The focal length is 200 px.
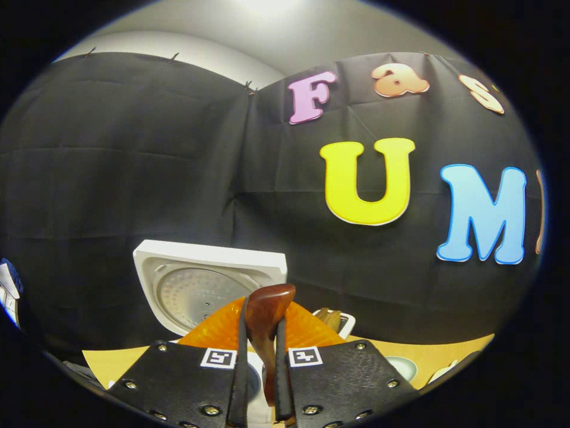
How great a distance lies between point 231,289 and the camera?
0.767 ft

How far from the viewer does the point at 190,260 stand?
21.1cm

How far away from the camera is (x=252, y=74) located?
108.4 cm

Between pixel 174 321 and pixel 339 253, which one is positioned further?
pixel 339 253

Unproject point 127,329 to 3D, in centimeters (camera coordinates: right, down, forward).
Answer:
(-63.7, 56.1, 44.3)

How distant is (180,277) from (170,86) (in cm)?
100.5

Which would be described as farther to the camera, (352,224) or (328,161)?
(328,161)

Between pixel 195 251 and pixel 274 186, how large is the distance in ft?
1.992

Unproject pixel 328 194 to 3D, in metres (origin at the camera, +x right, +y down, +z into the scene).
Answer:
(0.149, -0.075, 0.640)

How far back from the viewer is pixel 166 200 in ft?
2.176

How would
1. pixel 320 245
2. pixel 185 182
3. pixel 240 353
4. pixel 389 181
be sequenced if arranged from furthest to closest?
pixel 185 182, pixel 320 245, pixel 389 181, pixel 240 353

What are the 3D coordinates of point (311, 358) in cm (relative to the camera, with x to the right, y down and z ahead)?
(1.5, 6.9, 5.9)

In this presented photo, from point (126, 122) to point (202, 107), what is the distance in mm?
406

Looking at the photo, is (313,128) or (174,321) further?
(313,128)

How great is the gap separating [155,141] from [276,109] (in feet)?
2.014

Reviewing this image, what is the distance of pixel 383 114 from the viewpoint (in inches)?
20.33

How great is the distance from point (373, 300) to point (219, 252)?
0.517m

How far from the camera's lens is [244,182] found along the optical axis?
3.025 feet

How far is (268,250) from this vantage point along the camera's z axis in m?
0.778

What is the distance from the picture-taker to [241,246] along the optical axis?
0.883 m

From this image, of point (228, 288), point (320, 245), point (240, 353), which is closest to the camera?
point (240, 353)

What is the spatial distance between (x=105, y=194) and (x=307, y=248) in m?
0.803

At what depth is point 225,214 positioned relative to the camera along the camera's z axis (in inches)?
34.35
